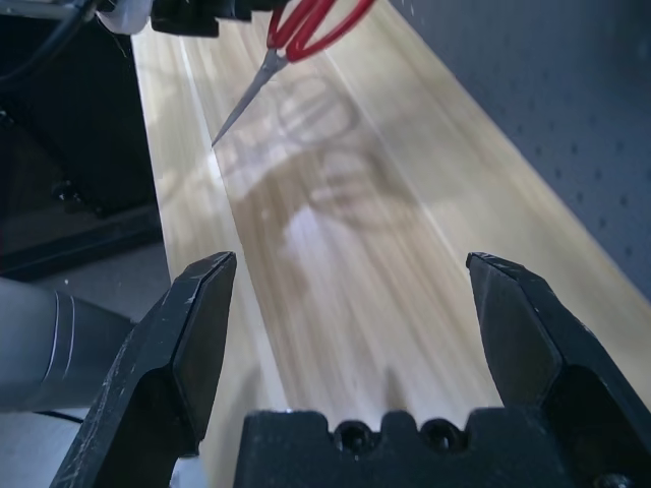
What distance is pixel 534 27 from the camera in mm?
278

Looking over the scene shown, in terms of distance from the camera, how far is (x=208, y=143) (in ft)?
1.145

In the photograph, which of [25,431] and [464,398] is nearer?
[464,398]

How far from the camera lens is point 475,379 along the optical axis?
233 millimetres

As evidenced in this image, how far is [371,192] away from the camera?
31.3 centimetres

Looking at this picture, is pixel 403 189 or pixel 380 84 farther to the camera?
pixel 380 84

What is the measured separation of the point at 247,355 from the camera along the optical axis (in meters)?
0.246

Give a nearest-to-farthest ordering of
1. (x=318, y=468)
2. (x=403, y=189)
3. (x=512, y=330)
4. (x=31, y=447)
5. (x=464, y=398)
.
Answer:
1. (x=318, y=468)
2. (x=512, y=330)
3. (x=464, y=398)
4. (x=403, y=189)
5. (x=31, y=447)

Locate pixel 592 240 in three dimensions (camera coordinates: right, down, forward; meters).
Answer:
(0.190, -0.001, 0.279)

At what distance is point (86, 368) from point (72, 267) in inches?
30.16

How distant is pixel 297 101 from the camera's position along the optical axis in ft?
1.237

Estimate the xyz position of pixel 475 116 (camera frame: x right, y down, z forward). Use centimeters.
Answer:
(13.7, -11.1, 35.4)

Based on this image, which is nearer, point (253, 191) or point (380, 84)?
point (253, 191)

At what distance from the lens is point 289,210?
1.005 feet

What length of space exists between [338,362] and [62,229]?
3.480 ft

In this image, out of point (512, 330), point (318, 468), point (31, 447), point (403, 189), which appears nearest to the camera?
point (318, 468)

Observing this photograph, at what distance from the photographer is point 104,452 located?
0.203ft

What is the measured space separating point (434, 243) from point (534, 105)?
0.130 m

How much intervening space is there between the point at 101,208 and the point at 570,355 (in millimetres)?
1115

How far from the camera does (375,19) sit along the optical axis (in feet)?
1.464

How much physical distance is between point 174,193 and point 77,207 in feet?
2.922

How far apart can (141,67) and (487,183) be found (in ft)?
1.177

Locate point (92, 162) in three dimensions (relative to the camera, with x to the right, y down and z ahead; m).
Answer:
(-0.510, -0.178, 0.891)
